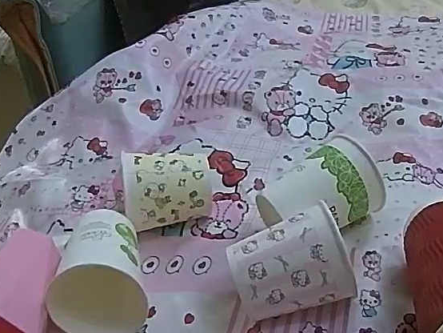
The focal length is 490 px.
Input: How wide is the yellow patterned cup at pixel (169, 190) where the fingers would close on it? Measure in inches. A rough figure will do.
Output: approx. 3 in
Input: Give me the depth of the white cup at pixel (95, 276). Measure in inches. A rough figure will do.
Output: approx. 12 in
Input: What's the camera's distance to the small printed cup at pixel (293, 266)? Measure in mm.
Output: approx. 302 mm
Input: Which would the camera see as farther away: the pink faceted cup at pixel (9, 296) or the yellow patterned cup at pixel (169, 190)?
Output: the yellow patterned cup
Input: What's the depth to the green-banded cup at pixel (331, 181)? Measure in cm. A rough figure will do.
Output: approx. 36 cm
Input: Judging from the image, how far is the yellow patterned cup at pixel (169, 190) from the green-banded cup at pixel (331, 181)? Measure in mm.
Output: approx. 126 mm
